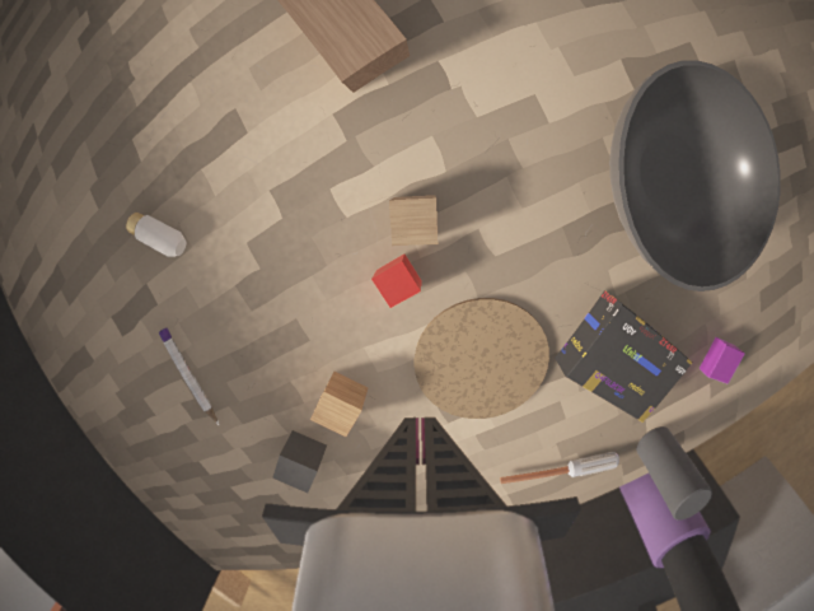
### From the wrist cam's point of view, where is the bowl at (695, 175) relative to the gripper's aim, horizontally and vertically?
right: 0.195 m, up: 0.098 m

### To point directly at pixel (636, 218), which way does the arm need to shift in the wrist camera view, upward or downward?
up

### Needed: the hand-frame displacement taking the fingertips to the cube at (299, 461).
left: 0.091 m, down: 0.125 m, forward: 0.068 m

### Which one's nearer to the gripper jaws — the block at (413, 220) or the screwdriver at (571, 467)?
the block

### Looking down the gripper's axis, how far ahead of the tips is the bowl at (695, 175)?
0.110 m

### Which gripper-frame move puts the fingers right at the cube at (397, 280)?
left: 0.012 m, up: 0.019 m, forward: 0.093 m

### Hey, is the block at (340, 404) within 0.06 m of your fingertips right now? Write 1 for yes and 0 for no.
0

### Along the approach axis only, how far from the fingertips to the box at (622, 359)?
0.070 m

